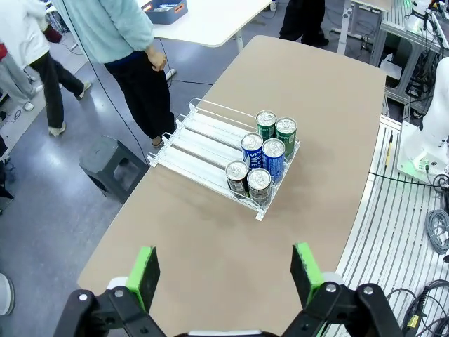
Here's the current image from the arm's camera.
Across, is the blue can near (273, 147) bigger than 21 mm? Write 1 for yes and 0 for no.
1

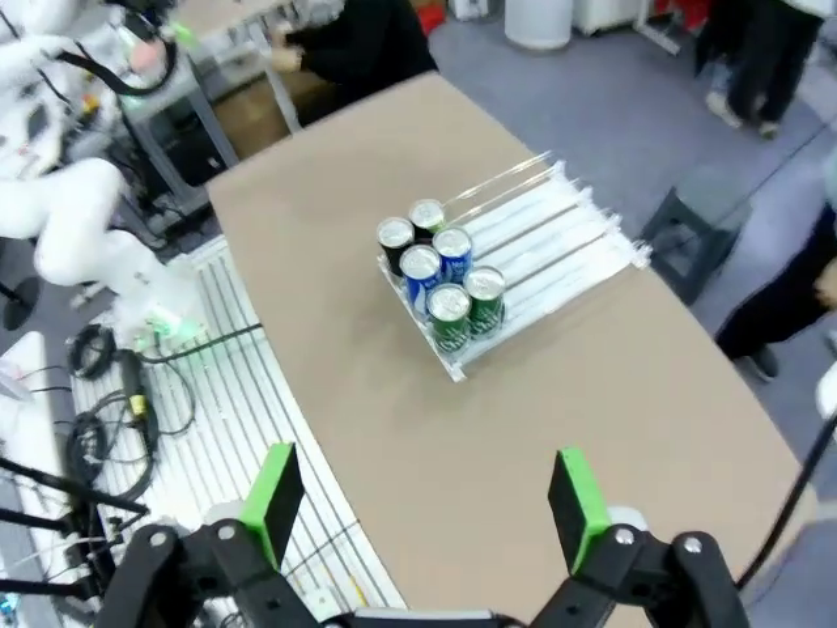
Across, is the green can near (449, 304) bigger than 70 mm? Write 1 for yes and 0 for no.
0

